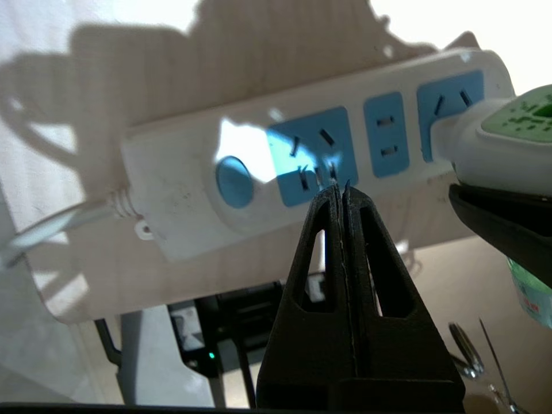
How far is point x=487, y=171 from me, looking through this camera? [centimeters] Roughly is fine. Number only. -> 11
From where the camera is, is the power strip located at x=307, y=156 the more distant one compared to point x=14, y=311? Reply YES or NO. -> NO
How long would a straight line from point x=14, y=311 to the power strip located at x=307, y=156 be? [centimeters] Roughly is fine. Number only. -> 102
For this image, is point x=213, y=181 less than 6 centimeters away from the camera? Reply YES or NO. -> NO
